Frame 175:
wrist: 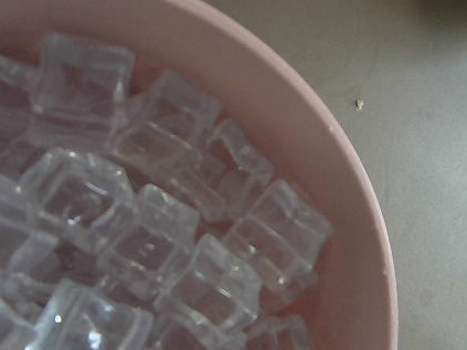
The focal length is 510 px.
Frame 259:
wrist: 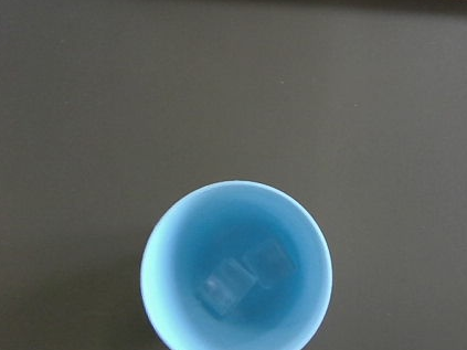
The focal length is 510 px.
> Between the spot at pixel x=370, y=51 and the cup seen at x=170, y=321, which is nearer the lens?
The nearer one is the cup seen at x=170, y=321.
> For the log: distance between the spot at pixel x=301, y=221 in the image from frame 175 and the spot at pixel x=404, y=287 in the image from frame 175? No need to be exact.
Best guess: 17 cm.
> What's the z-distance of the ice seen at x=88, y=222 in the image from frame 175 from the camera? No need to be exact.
Close to 14 cm.
